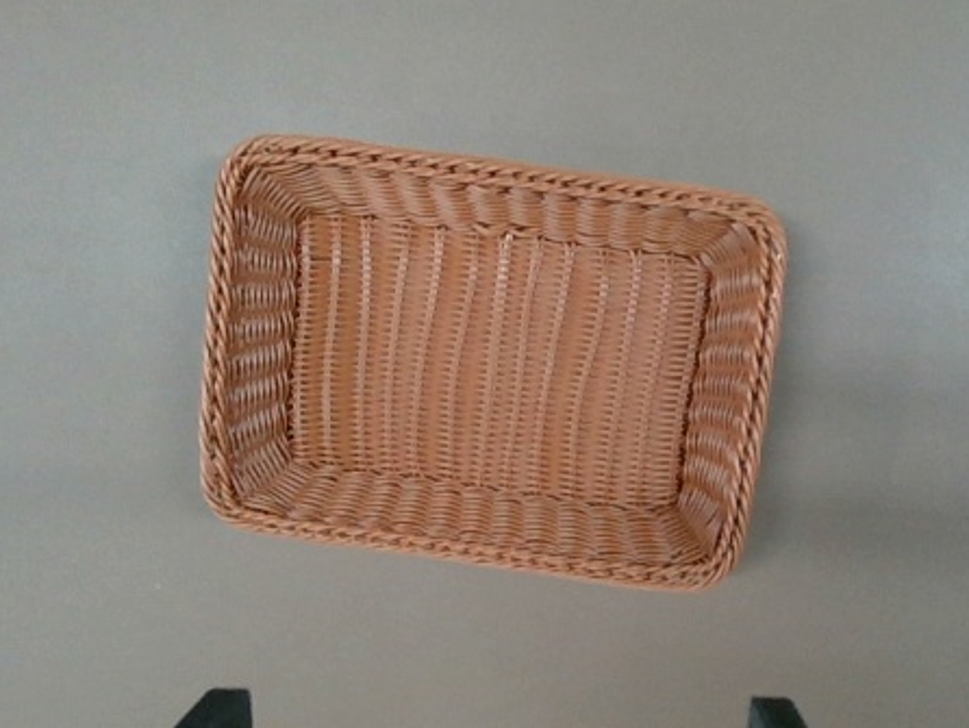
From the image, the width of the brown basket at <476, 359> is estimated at 24.3 centimetres.
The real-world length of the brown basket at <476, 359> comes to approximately 34.3 centimetres.
